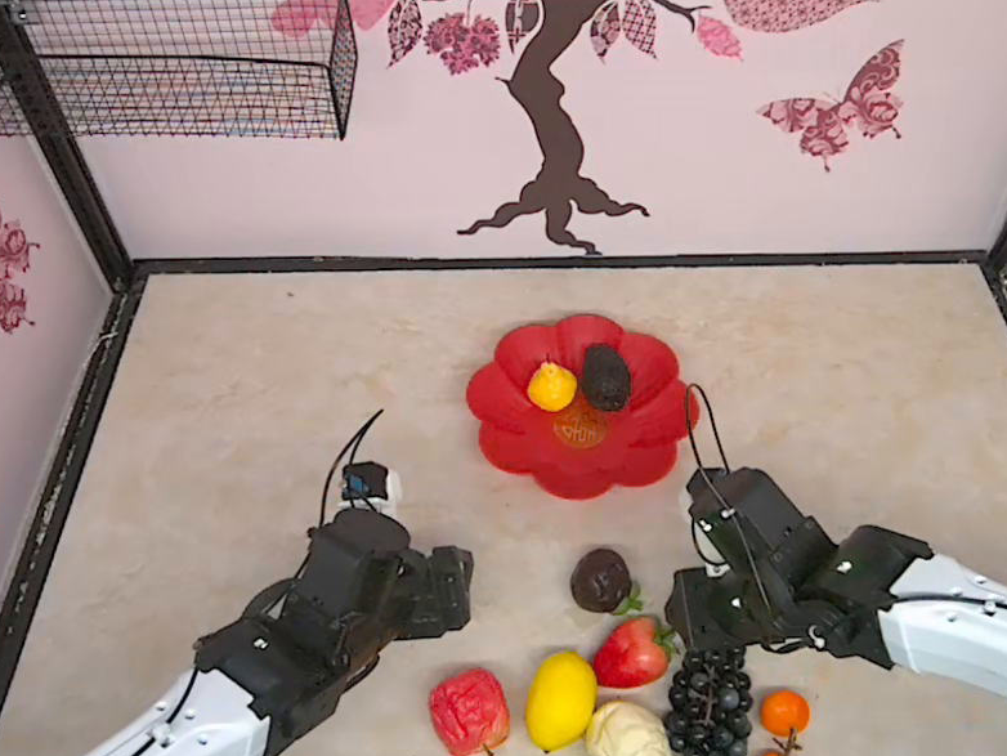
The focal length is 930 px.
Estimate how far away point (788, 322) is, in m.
1.183
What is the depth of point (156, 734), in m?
0.528
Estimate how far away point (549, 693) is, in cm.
83.4
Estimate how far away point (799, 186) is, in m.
1.194
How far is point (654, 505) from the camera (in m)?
1.002
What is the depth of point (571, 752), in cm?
82.2
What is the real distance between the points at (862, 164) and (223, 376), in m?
0.838
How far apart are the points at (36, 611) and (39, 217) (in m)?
0.459
